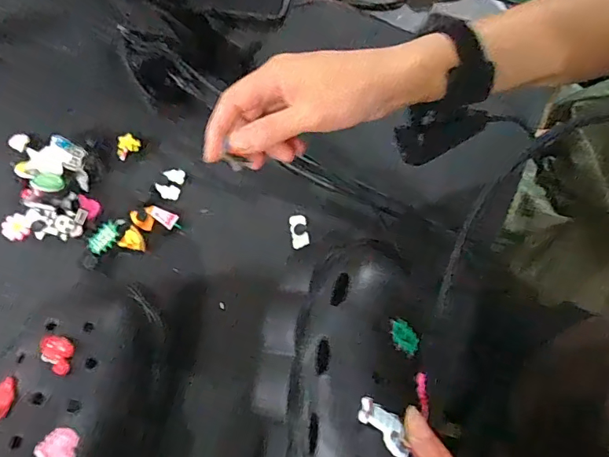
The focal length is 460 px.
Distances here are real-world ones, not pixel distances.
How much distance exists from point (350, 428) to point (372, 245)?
0.12 metres

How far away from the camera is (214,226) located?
42.2 centimetres

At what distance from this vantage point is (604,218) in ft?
2.52

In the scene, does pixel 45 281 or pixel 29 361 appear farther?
pixel 45 281

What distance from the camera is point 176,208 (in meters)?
0.43

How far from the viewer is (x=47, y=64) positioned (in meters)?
0.47

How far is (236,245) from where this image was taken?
415 mm

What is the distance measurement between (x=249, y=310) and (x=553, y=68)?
30.3cm

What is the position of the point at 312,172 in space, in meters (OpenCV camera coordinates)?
(0.007, -0.052, 0.422)

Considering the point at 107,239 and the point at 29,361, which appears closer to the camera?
the point at 29,361

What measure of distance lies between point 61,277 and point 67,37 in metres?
0.22

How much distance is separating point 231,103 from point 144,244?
173 mm

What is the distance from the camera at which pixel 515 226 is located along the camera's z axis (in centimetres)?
80.5

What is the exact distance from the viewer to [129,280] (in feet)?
1.28

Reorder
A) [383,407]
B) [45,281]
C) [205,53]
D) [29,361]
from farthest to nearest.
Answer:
1. [205,53]
2. [45,281]
3. [29,361]
4. [383,407]

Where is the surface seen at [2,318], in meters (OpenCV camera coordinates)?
(-0.251, 0.075, 0.376)

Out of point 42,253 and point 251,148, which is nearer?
point 251,148

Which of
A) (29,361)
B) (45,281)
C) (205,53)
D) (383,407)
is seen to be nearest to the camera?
(383,407)

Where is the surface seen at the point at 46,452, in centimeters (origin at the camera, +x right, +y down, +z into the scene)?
(-14.5, 12.6, 25.5)

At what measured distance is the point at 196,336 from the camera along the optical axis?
1.235ft

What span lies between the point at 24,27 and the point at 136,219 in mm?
204

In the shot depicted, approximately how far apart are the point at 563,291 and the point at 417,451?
70.2cm

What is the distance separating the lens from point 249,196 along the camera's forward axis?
434 mm
